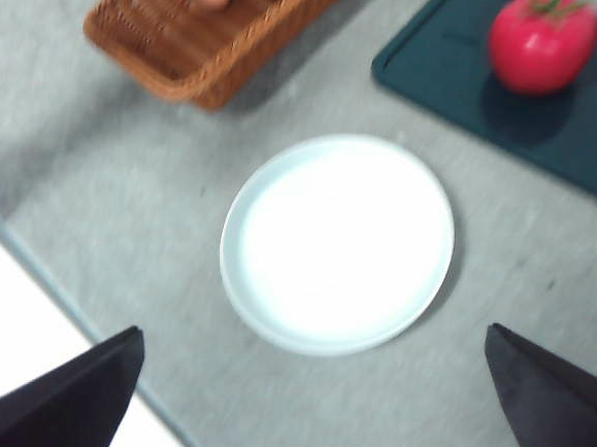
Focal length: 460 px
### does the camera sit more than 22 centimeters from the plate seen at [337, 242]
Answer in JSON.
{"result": true}

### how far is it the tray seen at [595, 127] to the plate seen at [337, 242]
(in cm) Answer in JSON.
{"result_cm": 22.2}

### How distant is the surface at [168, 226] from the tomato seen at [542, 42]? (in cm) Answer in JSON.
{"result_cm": 34.1}

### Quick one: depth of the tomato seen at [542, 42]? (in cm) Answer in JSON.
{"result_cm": 33.9}

